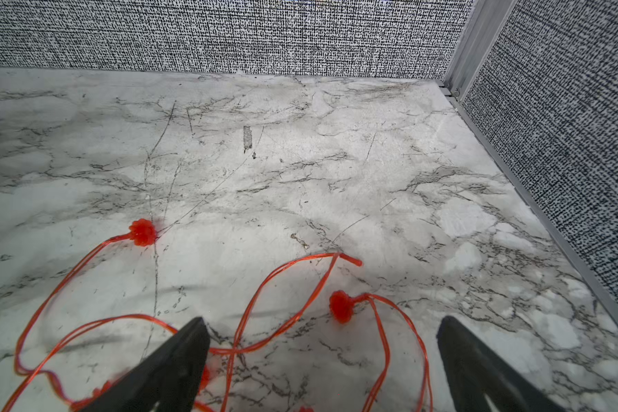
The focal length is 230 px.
The approach depth from the fingertips to the red bulb at [141, 229] is about 88 mm.
To line up with the red bulb at [141, 229], the gripper must shift left.
